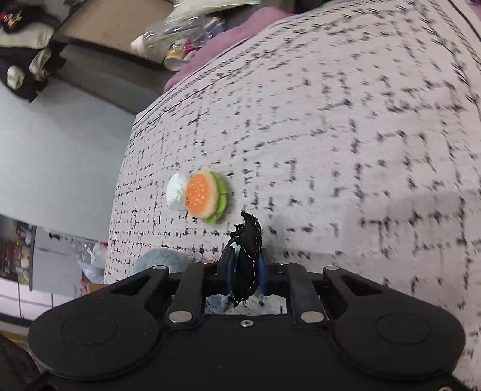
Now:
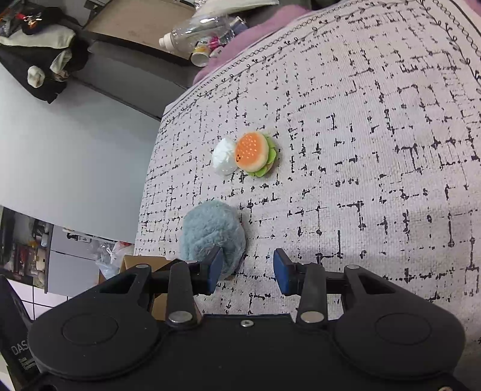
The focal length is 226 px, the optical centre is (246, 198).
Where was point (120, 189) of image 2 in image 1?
[100, 189]
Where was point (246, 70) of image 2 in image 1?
[211, 86]
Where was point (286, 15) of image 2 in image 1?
[262, 19]
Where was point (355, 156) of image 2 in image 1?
[309, 226]
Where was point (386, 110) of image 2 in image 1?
[359, 166]
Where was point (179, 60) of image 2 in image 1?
[152, 64]
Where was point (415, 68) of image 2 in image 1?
[405, 105]
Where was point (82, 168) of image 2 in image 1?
[61, 168]
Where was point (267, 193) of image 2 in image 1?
[217, 242]
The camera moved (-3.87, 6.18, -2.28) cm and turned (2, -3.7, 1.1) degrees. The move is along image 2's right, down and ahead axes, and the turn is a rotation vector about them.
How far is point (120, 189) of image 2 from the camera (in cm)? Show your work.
Match in image 1: (100, 189)
Lens distortion: too large to triangulate
Estimated depth ≈ 130.8 cm
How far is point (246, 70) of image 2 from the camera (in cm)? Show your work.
Match in image 1: (211, 86)
Lens distortion: too large to triangulate
Estimated depth ≈ 35.2 cm
